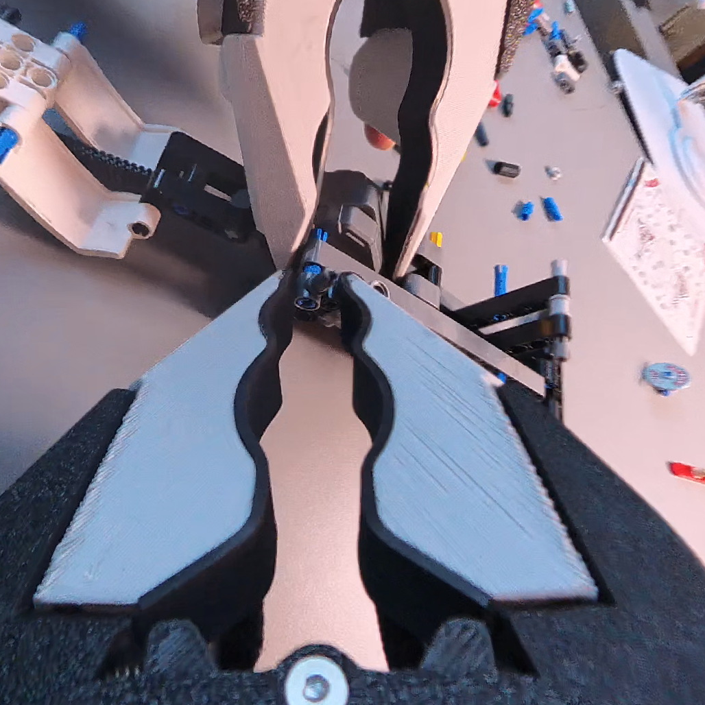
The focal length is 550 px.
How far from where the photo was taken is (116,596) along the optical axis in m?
0.06

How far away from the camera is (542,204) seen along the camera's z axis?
33.7 cm

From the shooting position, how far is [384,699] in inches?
2.06

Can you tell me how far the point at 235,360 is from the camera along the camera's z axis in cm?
10.1

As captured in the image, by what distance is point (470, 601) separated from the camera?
0.07 meters

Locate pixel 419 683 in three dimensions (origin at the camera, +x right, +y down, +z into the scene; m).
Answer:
(0.006, 0.031, 0.054)

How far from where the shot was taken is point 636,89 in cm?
48.1

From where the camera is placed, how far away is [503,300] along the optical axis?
0.648 ft

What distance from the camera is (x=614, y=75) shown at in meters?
0.47

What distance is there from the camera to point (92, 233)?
6.25 inches

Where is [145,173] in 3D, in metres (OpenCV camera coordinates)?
(-0.062, -0.054, 0.159)
